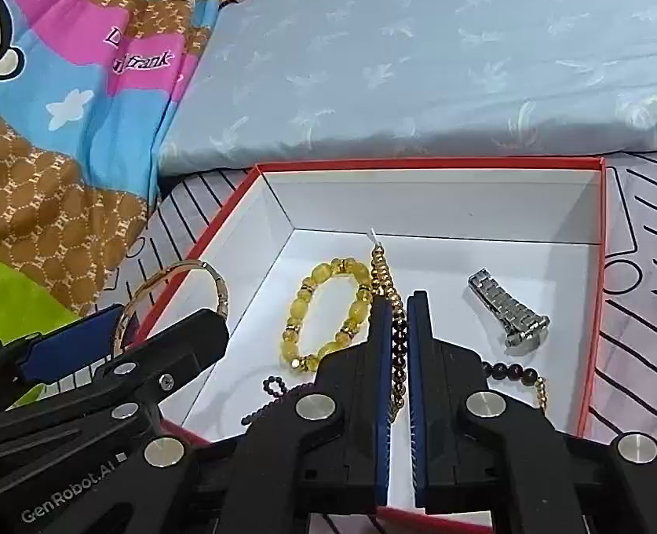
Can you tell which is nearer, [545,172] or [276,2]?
[545,172]

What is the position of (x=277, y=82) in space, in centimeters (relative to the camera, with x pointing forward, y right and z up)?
(47.8, -5.6, 18.8)

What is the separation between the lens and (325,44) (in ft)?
1.633

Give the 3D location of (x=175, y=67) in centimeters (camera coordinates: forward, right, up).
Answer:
(55.4, -19.9, 24.1)

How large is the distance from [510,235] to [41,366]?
0.259 metres

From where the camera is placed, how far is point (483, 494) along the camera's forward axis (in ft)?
0.225

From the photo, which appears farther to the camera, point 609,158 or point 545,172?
point 609,158

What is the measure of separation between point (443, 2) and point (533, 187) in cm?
34.3

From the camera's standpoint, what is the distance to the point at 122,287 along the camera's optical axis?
1.351ft

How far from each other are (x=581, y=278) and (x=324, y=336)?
0.154m

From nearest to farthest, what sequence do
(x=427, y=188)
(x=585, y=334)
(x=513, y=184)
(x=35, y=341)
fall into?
1. (x=35, y=341)
2. (x=585, y=334)
3. (x=513, y=184)
4. (x=427, y=188)

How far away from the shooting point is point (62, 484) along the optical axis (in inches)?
3.39

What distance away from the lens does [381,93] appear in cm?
38.8

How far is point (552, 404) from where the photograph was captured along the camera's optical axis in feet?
0.691

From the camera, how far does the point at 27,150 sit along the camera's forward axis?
455 millimetres

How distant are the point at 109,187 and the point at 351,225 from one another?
0.296 meters

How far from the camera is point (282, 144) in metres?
0.401

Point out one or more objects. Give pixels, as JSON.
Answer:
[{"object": "yellow bead bracelet", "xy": [319, 315]}, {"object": "silver watch band", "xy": [509, 307]}, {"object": "thin gold bangle", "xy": [209, 284]}, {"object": "gold bead chain", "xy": [386, 284]}]
